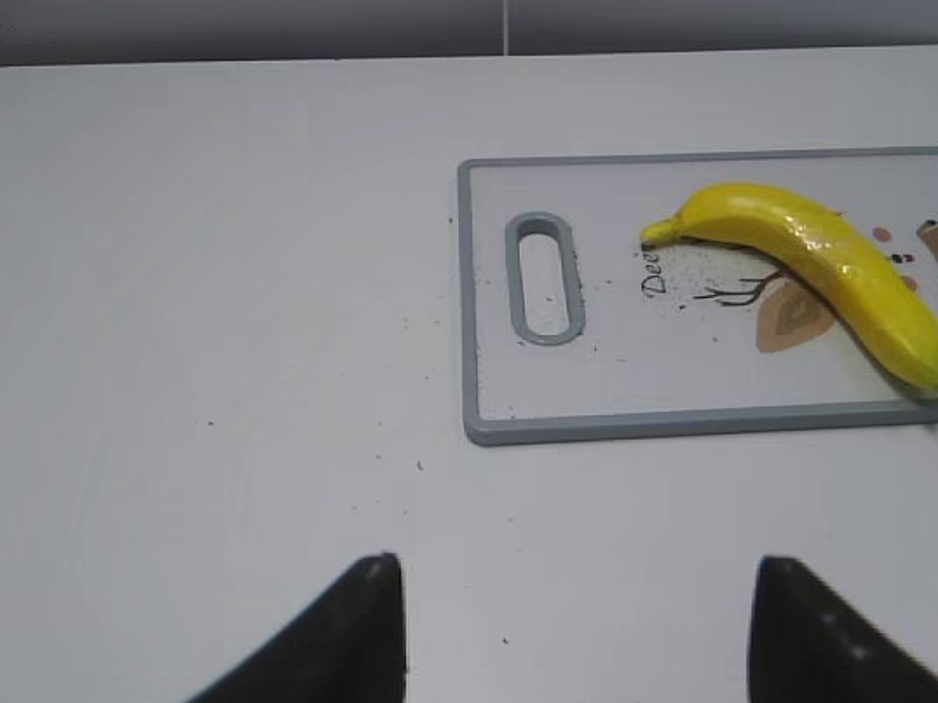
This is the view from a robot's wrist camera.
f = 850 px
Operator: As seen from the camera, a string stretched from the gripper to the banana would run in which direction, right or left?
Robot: Right.
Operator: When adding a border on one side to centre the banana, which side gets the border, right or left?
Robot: Right.
